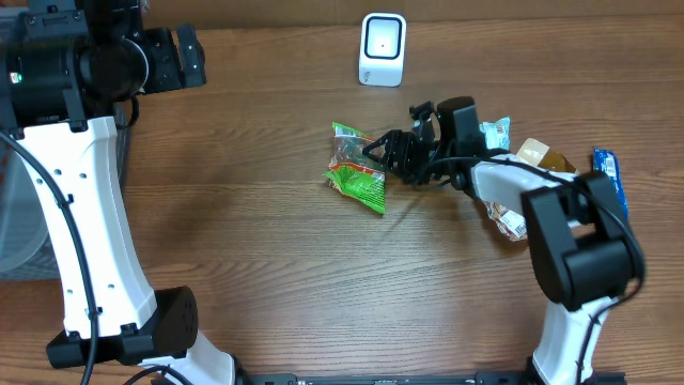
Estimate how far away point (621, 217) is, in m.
0.507
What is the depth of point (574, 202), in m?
0.544
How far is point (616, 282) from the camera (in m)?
0.506
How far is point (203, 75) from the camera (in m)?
0.554
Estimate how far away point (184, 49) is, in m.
0.546
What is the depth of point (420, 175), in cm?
87.2
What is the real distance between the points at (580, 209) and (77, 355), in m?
0.521
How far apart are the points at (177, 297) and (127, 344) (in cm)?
7.5
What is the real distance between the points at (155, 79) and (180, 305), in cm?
24.6
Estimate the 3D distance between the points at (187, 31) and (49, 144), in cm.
23.3
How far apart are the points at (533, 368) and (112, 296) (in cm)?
56.7
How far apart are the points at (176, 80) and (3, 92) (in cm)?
19.6
